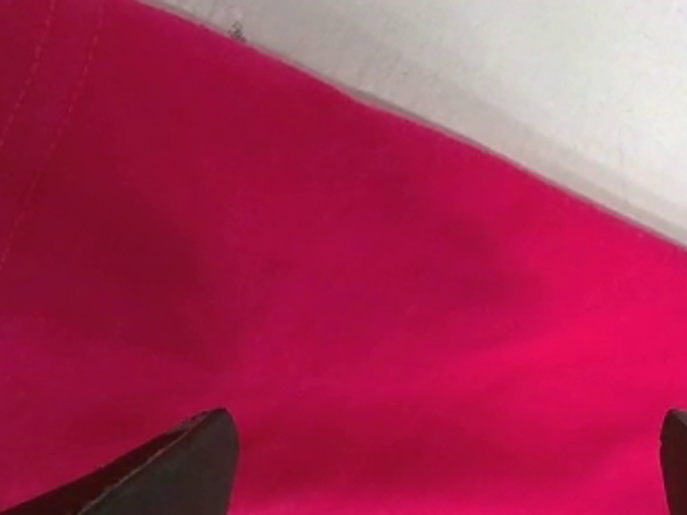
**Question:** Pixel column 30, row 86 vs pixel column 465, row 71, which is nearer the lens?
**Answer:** pixel column 30, row 86

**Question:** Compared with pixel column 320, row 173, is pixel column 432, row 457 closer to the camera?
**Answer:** no

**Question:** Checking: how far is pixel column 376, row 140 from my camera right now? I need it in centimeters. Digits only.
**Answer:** 16.2

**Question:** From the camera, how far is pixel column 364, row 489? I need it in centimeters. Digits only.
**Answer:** 18.6

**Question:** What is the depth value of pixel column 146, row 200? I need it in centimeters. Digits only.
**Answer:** 15.1

